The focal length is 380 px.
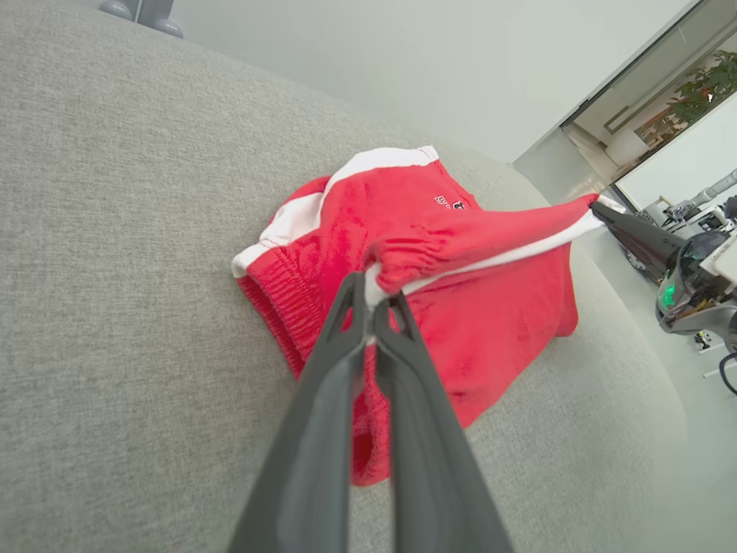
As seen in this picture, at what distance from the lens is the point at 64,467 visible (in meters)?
0.11

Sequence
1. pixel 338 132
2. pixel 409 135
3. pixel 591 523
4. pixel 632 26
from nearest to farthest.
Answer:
1. pixel 591 523
2. pixel 338 132
3. pixel 409 135
4. pixel 632 26

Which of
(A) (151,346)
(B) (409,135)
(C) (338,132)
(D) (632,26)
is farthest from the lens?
(D) (632,26)

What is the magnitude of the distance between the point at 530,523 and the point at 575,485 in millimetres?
66

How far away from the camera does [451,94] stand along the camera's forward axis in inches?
32.29

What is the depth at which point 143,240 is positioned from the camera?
161 mm

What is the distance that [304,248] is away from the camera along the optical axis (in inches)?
7.23

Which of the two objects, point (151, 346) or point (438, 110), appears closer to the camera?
point (151, 346)

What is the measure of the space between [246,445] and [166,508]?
0.107 feet

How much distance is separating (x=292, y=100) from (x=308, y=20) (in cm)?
36.4

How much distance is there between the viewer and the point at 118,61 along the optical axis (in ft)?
0.71

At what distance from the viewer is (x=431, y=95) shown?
31.47 inches

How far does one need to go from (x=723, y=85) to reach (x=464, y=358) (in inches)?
194.15

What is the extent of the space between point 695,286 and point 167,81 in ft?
1.26

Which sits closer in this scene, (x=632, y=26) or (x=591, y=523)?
(x=591, y=523)

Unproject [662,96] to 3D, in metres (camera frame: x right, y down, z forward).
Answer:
(3.116, -1.911, 3.882)

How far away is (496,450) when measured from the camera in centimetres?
22.6

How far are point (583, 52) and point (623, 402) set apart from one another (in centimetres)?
83.1

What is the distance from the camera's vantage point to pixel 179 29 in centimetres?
51.6

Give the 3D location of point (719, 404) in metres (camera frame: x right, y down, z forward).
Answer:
(1.797, 0.656, 1.907)

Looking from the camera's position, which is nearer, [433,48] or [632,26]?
[433,48]

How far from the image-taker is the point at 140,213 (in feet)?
0.55

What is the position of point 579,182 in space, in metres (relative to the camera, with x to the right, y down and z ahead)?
(1.901, -0.852, 3.382)
